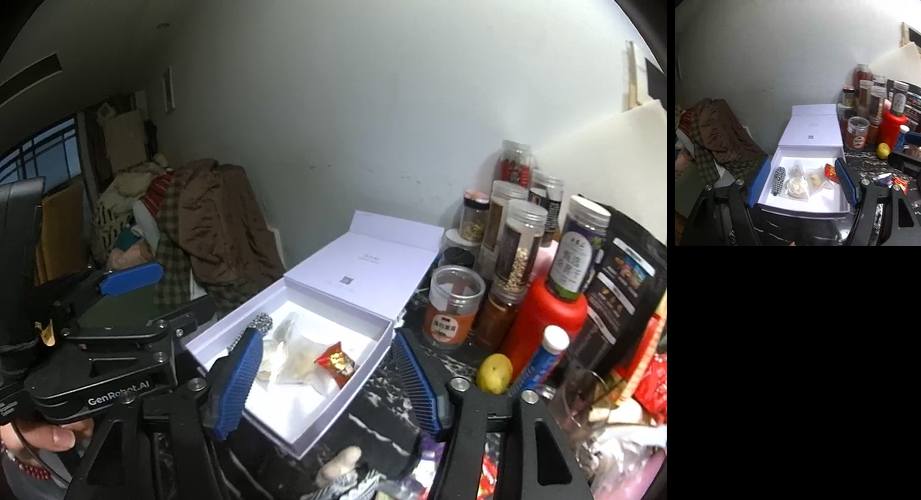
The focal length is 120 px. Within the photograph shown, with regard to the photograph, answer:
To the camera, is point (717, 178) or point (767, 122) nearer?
point (717, 178)

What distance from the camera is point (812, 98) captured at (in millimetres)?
606

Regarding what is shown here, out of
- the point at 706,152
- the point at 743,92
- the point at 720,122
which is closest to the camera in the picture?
the point at 706,152

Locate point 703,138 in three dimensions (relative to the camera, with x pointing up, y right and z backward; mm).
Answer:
(-79, -542, -496)

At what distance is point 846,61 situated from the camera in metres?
0.454

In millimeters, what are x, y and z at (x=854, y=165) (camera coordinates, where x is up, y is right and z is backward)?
(-144, 193, -344)

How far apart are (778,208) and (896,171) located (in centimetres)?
39.6

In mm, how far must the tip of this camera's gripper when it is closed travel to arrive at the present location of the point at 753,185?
69

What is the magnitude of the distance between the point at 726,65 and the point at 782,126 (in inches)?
24.11

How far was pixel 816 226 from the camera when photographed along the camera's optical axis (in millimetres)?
194

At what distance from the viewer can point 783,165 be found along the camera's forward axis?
38.7cm

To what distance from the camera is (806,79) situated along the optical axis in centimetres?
56.4

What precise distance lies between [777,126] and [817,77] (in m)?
0.417

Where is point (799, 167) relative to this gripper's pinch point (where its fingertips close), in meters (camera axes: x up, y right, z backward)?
(-0.107, -0.002, -0.239)

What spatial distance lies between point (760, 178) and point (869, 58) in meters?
0.597

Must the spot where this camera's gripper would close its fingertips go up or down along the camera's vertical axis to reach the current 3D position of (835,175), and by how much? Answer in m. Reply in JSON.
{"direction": "down", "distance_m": 0.106}

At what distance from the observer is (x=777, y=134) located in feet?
2.642

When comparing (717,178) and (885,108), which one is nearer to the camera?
(885,108)

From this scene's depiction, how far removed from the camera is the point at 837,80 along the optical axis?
1.695 ft

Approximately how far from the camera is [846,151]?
0.411m

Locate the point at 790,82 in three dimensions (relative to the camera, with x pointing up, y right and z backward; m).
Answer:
(0.216, -0.041, -0.595)

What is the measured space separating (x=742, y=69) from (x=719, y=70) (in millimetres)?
264

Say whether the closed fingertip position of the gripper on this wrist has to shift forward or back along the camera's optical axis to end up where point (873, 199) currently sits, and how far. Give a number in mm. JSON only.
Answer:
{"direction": "back", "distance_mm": 79}

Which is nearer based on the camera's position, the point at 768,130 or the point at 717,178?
the point at 717,178

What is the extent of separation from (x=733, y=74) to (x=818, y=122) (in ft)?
2.136

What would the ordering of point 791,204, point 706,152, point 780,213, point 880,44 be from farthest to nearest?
point 706,152 → point 880,44 → point 791,204 → point 780,213

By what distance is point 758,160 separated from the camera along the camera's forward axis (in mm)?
776
